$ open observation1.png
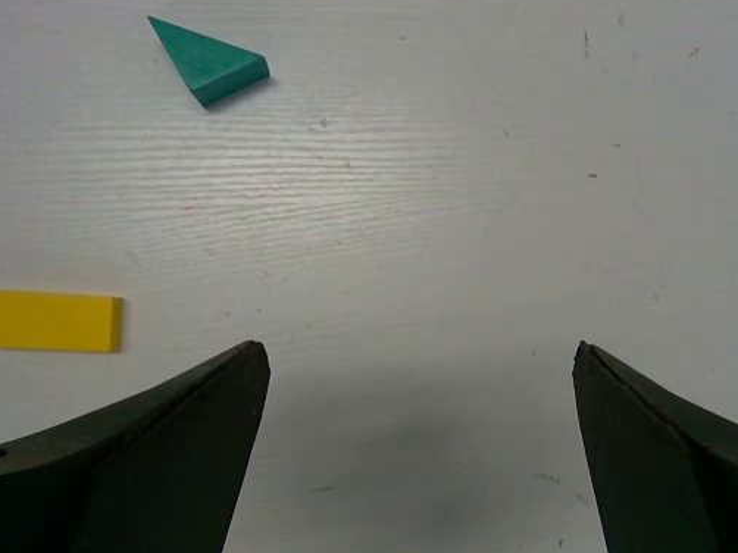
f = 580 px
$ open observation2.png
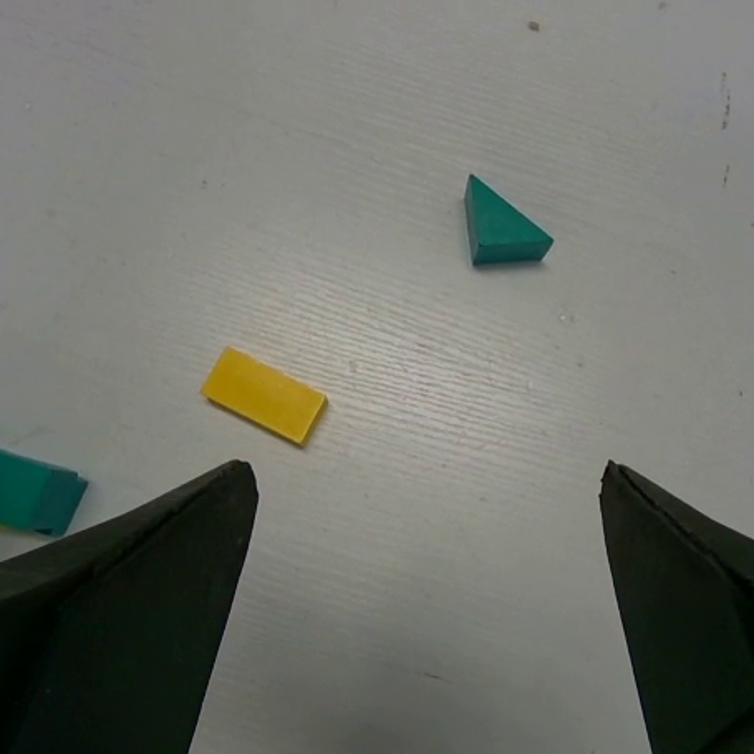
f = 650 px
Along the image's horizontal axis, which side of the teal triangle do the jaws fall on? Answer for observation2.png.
left
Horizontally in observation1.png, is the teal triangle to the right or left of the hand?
left
